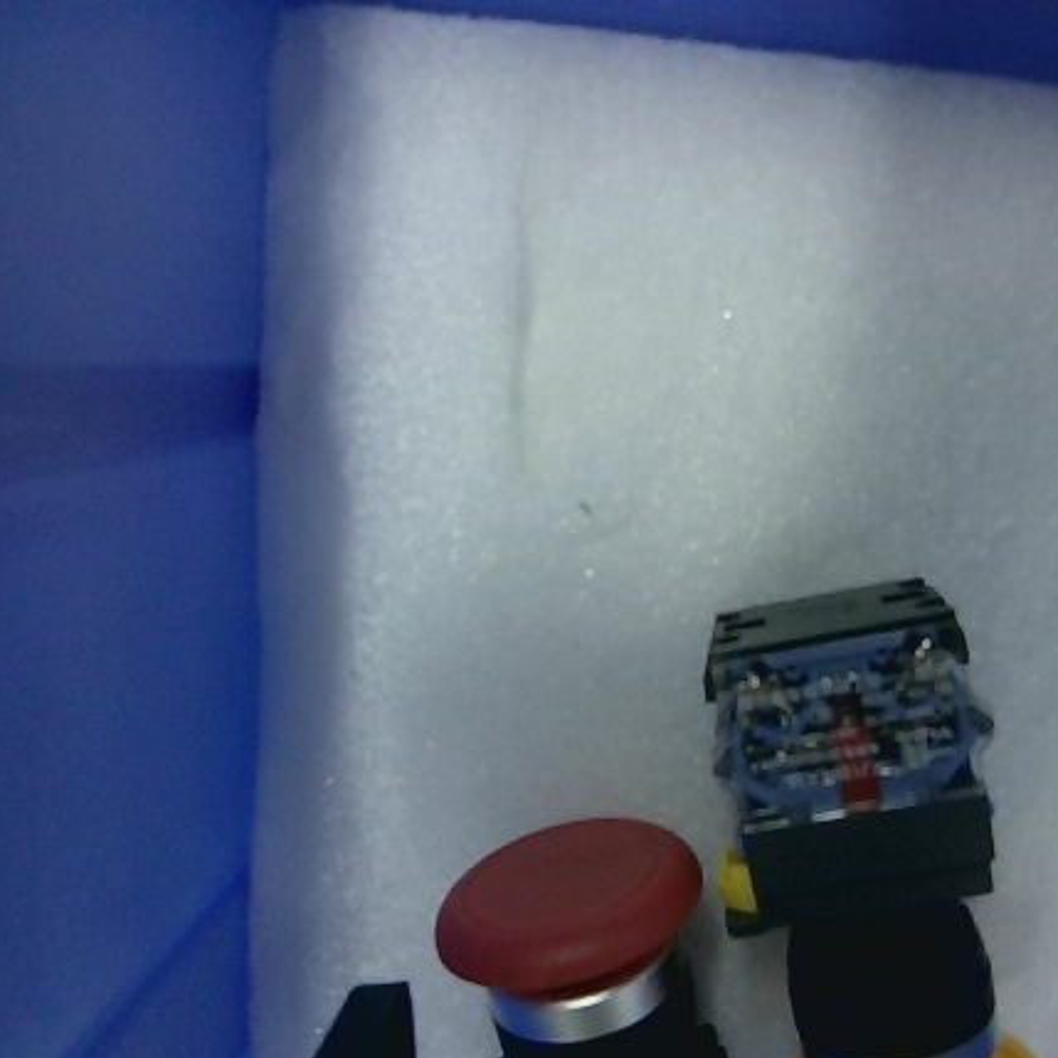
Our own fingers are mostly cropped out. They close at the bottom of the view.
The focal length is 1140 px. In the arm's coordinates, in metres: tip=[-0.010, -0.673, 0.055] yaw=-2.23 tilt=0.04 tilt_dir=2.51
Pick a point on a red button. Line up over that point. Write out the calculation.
Red button: pixel (573, 906)
Spot straight below the gripper: (735, 872)
Gap right in the image ≈ -0.027 m
Gap up in the image ≈ 0.007 m (measured in the arm's xy plane; from this camera angle, the point appears below the landing spot)
Image right, in the arm's axes = (cos(yaw), sin(yaw)) = (cos(-2.23), sin(-2.23)) = (-0.612, -0.790)
Image up, in the arm's axes = (-sin(yaw), cos(yaw)) = (0.790, -0.612)
Move = gap right × image right + gap up × image up = -0.027 × (-0.612, -0.790) + 0.007 × (0.790, -0.612) = (0.022, 0.017) m
New position = tip + move = (-0.010, -0.673) + (0.022, 0.017) = (0.012, -0.656) m
Length of the move = √(0.022² + 0.017²) = 0.028 m
Lined up before the move (within 0.02 m)? 0.028 ≥ 0.02, so no
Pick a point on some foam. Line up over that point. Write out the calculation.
Foam: pixel (662, 334)
Spot straight below the gripper: (735, 872)
Gap right in the image ≈ -0.011 m
Gap up in the image ≈ 0.096 m
Image right, in the arm's axes = (cos(yaw), sin(yaw)) = (cos(-2.23), sin(-2.23)) = (-0.612, -0.790)
Image up, in the arm's axes = (-sin(yaw), cos(yaw)) = (0.790, -0.612)
Move = gap right × image right + gap up × image up = -0.011 × (-0.612, -0.790) + 0.096 × (0.790, -0.612) = (0.083, -0.050) m
New position = tip + move = (-0.010, -0.673) + (0.083, -0.050) = (0.073, -0.723) m
Length of the move = √(0.083² + (-0.050)²) = 0.097 m
Lined up before the move (within 0.02 m)? 0.097 ≥ 0.02, so no
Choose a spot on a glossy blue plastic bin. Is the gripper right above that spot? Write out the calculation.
Glossy blue plastic bin: pixel (70, 149)
Spot straight below the gripper: (735, 872)
Gap right in the image ≈ -0.083 m
Gap up in the image ≈ 0.117 m
Image right, in the arm's axes = (cos(yaw), sin(yaw)) = (cos(-2.23), sin(-2.23)) = (-0.612, -0.790)
Image up, in the arm's axes = (-sin(yaw), cos(yaw)) = (0.790, -0.612)
Move = gap right × image right + gap up × image up = -0.083 × (-0.612, -0.790) + 0.117 × (0.790, -0.612) = (0.143, -0.006) m
New position = tip + move = (-0.010, -0.673) + (0.143, -0.006) = (0.133, -0.679) m
Length of the move = √(0.143² + (-0.006)²) = 0.143 m
Lined up (within 0.02 m)? 0.143 ≥ 0.02, so no
